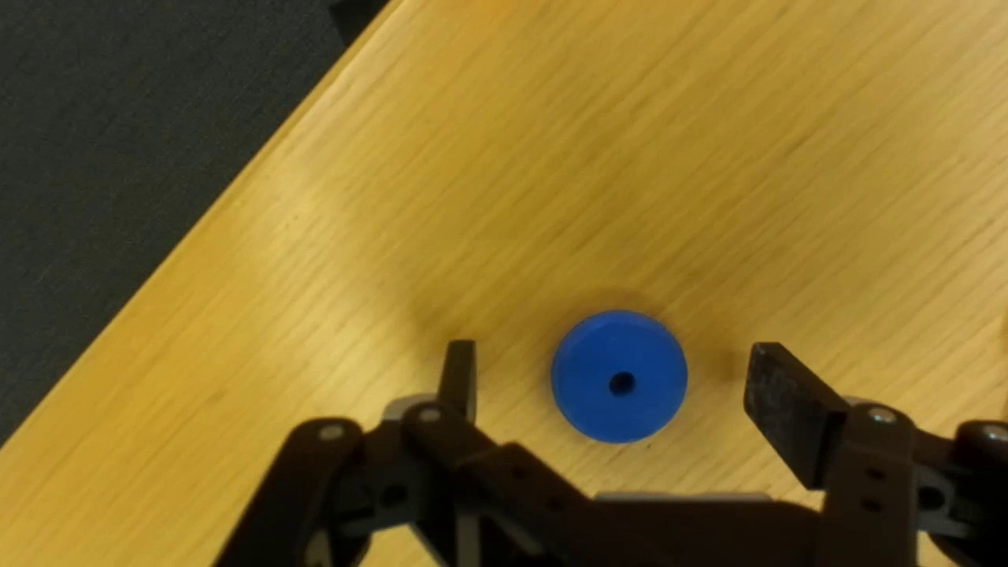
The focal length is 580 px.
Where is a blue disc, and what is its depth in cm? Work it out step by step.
Location: (617, 359)
Edge pixels: (571, 423), (666, 329)
Span in the image = √((666 − 571)² + (423 − 329)²) = 134 px
Real span ≈ 3.7 cm
Distance from the camera = focal length × real span / span in the image = 580 × 3.7 / 134 = 16.0 cm
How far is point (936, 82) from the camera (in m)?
0.152
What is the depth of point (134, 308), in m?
0.161
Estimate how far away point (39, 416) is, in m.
0.167
